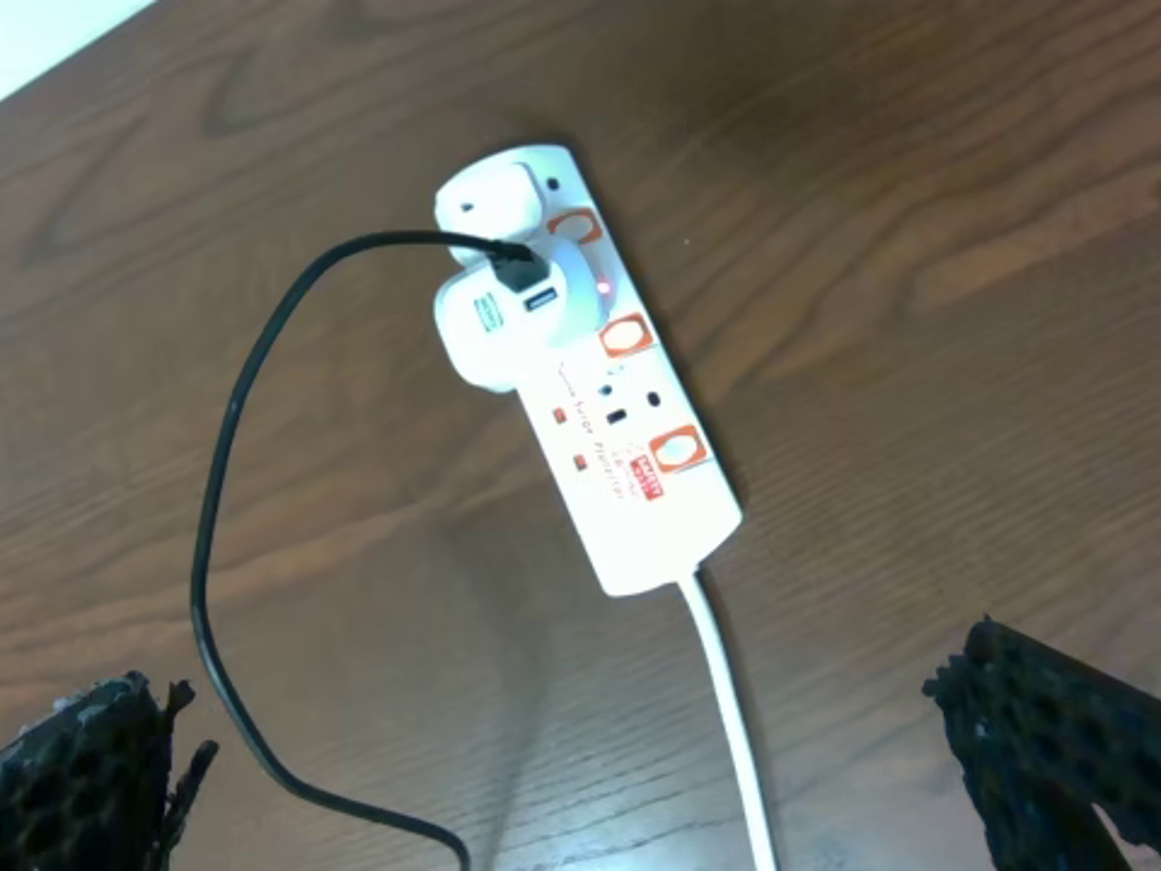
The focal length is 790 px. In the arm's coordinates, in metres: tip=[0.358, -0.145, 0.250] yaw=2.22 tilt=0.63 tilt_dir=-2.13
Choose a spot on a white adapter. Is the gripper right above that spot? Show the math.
White adapter: at (492, 327)
Going straight down, the gripper lands at: (681, 604)
Gap right in the image: about -0.068 m
Gap up in the image: about 0.112 m
Image right, in the arm's axes = (cos(yaw), sin(yaw)) = (cos(2.22), sin(2.22)) = (-0.605, 0.797)
Image up, in the arm's axes = (-sin(yaw), cos(yaw)) = (-0.797, -0.605)
Move = gap right * image right + gap up * image up = -0.068 * (-0.605, 0.797) + 0.112 * (-0.797, -0.605) = (-0.048, -0.122) m
Target = tip + move = (0.358, -0.145) + (-0.048, -0.122) = (0.310, -0.267) m
Length of the move = sqrt((-0.048)^2 + (-0.122)^2) = 0.131 m
Lined up (within 0.02 m)? 0.131 >= 0.02, so no
